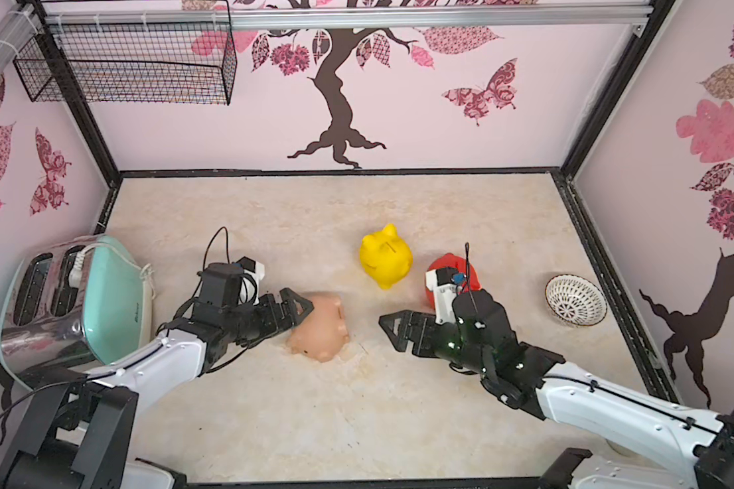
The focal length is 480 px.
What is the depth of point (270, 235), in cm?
111.6
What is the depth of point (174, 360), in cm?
57.7
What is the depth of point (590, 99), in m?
1.141
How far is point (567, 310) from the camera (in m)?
0.973
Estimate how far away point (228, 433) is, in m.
0.839
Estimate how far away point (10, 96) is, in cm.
85.8
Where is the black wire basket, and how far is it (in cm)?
(110, 65), 123.3 cm
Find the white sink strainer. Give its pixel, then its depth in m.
(577, 300), 0.977 m
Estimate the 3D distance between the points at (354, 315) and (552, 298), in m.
0.404
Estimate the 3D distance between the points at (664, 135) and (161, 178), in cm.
111.2
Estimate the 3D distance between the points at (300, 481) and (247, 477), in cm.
9.1
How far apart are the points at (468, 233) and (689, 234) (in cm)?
42.1
